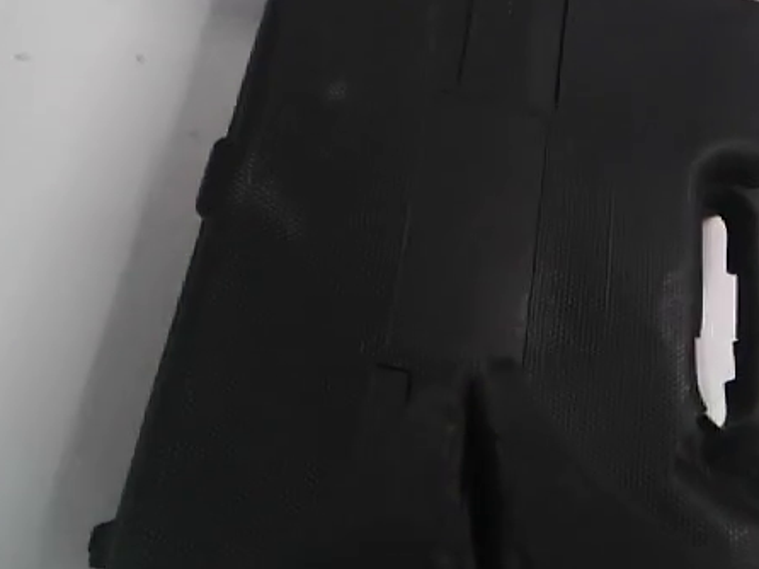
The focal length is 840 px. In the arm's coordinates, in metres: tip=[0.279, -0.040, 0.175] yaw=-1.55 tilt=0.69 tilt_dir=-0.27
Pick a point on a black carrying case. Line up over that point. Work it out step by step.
Black carrying case: at (656, 167)
Spot straight below the gripper: (343, 476)
Gap right in the picture ≈ 0.106 m
Gap up in the picture ≈ 0.110 m
Picture right, in the arm's axes = (cos(yaw), sin(yaw)) = (cos(-1.55), sin(-1.55)) = (0.021, -1.000)
Picture up, in the arm's axes = (-sin(yaw), cos(yaw)) = (1.000, 0.021)
Move = gap right × picture right + gap up × picture up = 0.106 × (0.021, -1.000) + 0.110 × (1.000, 0.021) = (0.112, -0.104) m
Target = tip + move = (0.279, -0.040) + (0.112, -0.104) = (0.391, -0.144) m
Distance to move = √(0.112² + (-0.104)²) = 0.153 m
Lined up before the move (within 0.02 m)? 0.153 ≥ 0.02, so no
